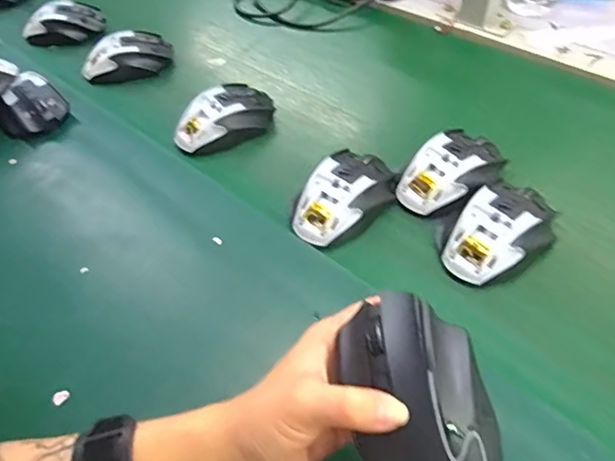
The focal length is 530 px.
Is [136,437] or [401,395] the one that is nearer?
[401,395]

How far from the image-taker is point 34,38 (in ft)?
2.344

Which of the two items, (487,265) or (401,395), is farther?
(487,265)

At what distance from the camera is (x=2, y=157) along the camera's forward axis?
0.560 m

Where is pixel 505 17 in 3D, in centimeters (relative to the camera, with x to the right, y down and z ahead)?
(25.7, -28.1, 68.8)

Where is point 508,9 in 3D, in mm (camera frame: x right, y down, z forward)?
(269, -301, 709)

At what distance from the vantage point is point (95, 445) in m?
0.303

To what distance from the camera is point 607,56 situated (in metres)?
0.639

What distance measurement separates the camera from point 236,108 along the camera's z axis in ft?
1.820

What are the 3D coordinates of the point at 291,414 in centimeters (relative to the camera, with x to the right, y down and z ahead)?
(-0.9, 8.9, 26.8)

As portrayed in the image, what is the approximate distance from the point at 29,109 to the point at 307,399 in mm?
492

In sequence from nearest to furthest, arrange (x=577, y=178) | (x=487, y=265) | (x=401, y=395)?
(x=401, y=395) → (x=487, y=265) → (x=577, y=178)

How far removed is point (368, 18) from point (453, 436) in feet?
1.913

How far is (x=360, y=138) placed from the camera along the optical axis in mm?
586

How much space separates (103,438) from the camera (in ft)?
0.999

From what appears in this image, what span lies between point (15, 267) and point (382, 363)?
0.353 meters

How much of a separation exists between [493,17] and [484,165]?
29.1 cm

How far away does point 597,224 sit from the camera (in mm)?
887

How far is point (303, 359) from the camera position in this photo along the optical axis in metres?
0.303

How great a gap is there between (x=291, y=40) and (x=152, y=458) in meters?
0.563

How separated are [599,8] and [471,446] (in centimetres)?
67.3

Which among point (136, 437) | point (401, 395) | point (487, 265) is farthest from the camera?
point (487, 265)

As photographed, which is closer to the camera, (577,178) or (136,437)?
(136,437)
